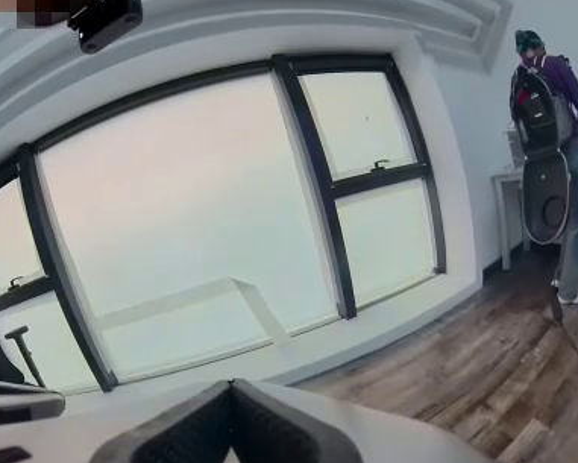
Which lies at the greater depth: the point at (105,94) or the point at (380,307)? The point at (380,307).
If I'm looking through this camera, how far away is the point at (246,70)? 1.29m.
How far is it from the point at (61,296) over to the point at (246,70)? 1.79m.
